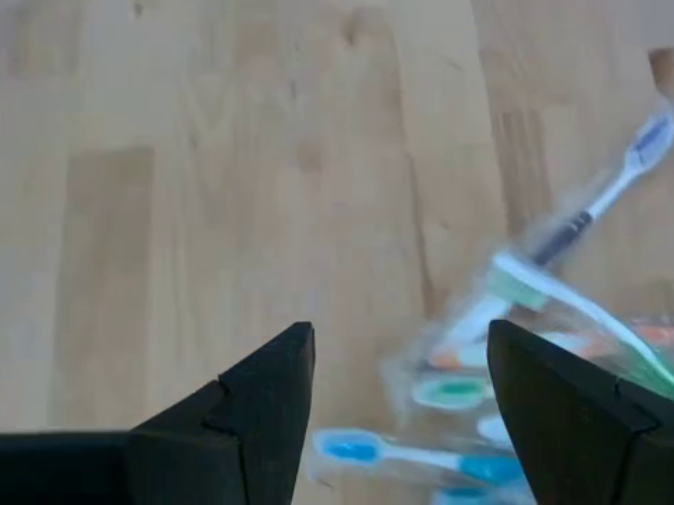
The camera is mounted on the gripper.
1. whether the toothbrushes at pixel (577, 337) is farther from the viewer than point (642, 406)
Yep.
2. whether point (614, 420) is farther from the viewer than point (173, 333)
Nope.
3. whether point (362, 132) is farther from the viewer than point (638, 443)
Yep.
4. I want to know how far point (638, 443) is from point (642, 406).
1.0 cm.
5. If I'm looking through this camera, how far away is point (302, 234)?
23.7 cm.
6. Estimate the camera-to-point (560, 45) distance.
25.3 cm.
